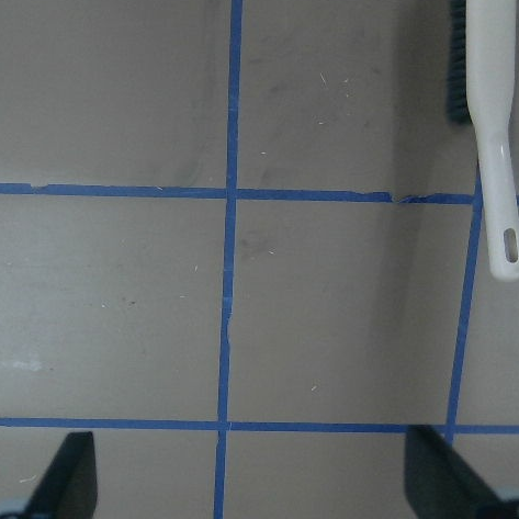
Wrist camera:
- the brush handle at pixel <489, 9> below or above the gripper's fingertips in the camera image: above
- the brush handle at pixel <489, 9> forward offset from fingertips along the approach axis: 27.5 cm
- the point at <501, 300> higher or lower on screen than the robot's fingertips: higher
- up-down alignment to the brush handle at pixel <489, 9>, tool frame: up: 23.1 cm
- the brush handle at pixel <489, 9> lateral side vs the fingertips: right
